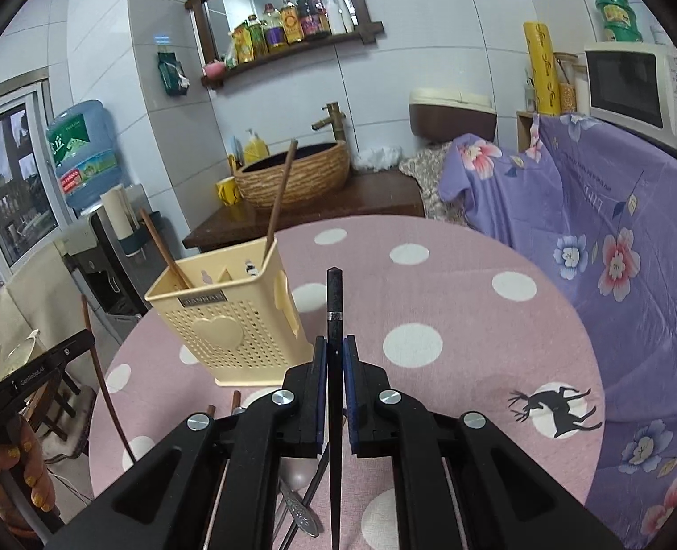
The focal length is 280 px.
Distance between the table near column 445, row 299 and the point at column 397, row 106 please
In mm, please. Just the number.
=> 878
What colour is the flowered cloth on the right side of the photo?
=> The flowered cloth is purple.
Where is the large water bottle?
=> The large water bottle is on top of the water dispenser.
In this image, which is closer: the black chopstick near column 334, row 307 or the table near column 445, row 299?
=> black chopstick
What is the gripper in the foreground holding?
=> The gripper is holding a thin black stick that looks like a chopstick.
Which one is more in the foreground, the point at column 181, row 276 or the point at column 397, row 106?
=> point at column 181, row 276
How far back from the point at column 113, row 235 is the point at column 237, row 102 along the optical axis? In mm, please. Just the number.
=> 274
